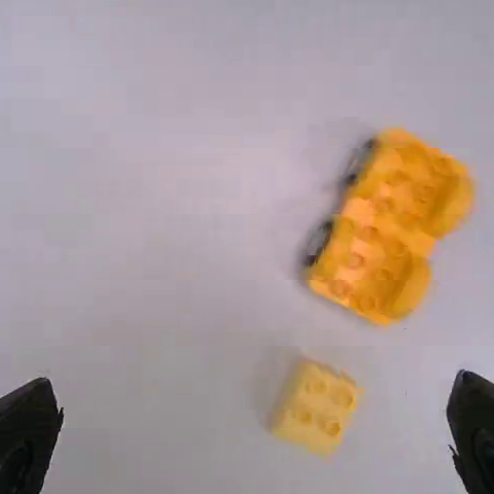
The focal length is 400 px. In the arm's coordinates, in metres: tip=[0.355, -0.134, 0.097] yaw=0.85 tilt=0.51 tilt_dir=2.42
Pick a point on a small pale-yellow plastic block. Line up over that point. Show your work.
Small pale-yellow plastic block: at (314, 414)
Spot straight below the gripper: (251, 325)
Offset right in the image ≈ 0.032 m
Offset up in the image ≈ -0.044 m
Image right, in the arm's axes = (cos(yaw), sin(yaw)) = (cos(0.85), sin(0.85)) = (0.660, 0.751)
Image up, in the arm's axes = (-sin(yaw), cos(yaw)) = (-0.751, 0.660)
Move = offset right × image right + offset up × image up = 0.032 × (0.660, 0.751) + (-0.044) × (-0.751, 0.660) = (0.054, -0.005) m
New position = tip + move = (0.355, -0.134) + (0.054, -0.005) = (0.409, -0.139) m
Distance to move = √(0.054² + (-0.005)²) = 0.054 m
Lined up to begin with (within 0.02 m)? 0.054 ≥ 0.02, so no
